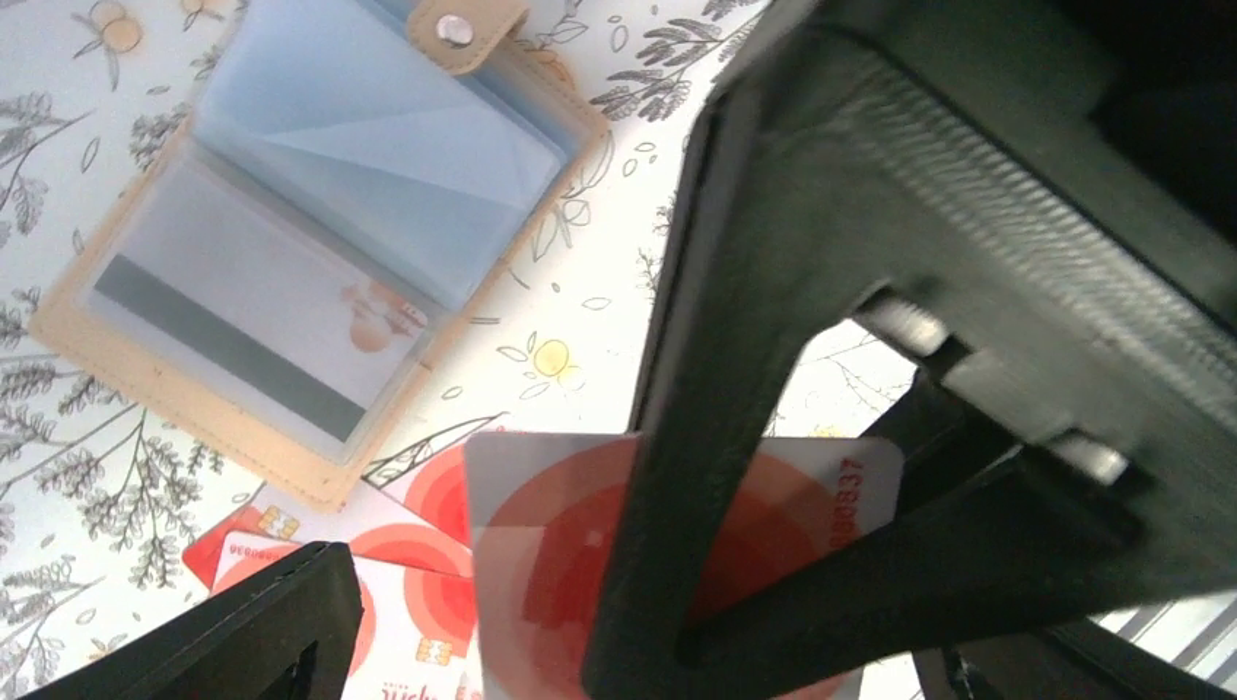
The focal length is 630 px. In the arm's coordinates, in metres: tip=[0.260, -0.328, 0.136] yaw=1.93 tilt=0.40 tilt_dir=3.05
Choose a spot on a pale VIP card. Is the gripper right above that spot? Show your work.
Pale VIP card: at (547, 480)
Where the gripper would land: (633, 576)
Error right in the picture ~ -0.013 m
Error up in the picture ~ 0.020 m
Picture right, in the arm's axes = (cos(yaw), sin(yaw)) = (cos(1.93), sin(1.93)) = (-0.352, 0.936)
Picture up, in the arm's axes = (-sin(yaw), cos(yaw)) = (-0.936, -0.352)
Move = error right * picture right + error up * picture up = -0.013 * (-0.352, 0.936) + 0.020 * (-0.936, -0.352) = (-0.014, -0.019) m
New position = tip + move = (0.260, -0.328) + (-0.014, -0.019) = (0.246, -0.347) m
Distance to move = sqrt((-0.014)**2 + (-0.019)**2) = 0.024 m
Lined up (within 0.02 m)? 0.024 >= 0.02, so no
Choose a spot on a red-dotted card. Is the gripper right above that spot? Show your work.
Red-dotted card: at (388, 535)
Where the gripper would land: (633, 576)
Error right in the picture ~ -0.061 m
Error up in the picture ~ -0.038 m (measured in the arm's xy plane; from this camera angle, the point appears above the landing spot)
Picture right, in the arm's axes = (cos(yaw), sin(yaw)) = (cos(1.93), sin(1.93)) = (-0.352, 0.936)
Picture up, in the arm's axes = (-sin(yaw), cos(yaw)) = (-0.936, -0.352)
Move = error right * picture right + error up * picture up = -0.061 * (-0.352, 0.936) + (-0.038) * (-0.936, -0.352) = (0.057, -0.044) m
New position = tip + move = (0.260, -0.328) + (0.057, -0.044) = (0.317, -0.372) m
Distance to move = sqrt(0.057**2 + (-0.044)**2) = 0.072 m
Lined up (within 0.02 m)? 0.072 >= 0.02, so no
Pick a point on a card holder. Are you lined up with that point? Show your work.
Card holder: at (276, 280)
Where the gripper would land: (633, 576)
Error right in the picture ~ -0.090 m
Error up in the picture ~ 0.049 m
Picture right, in the arm's axes = (cos(yaw), sin(yaw)) = (cos(1.93), sin(1.93)) = (-0.352, 0.936)
Picture up, in the arm's axes = (-sin(yaw), cos(yaw)) = (-0.936, -0.352)
Move = error right * picture right + error up * picture up = -0.090 * (-0.352, 0.936) + 0.049 * (-0.936, -0.352) = (-0.014, -0.101) m
New position = tip + move = (0.260, -0.328) + (-0.014, -0.101) = (0.246, -0.429) m
Distance to move = sqrt((-0.014)**2 + (-0.101)**2) = 0.102 m
Lined up (within 0.02 m)? 0.102 >= 0.02, so no
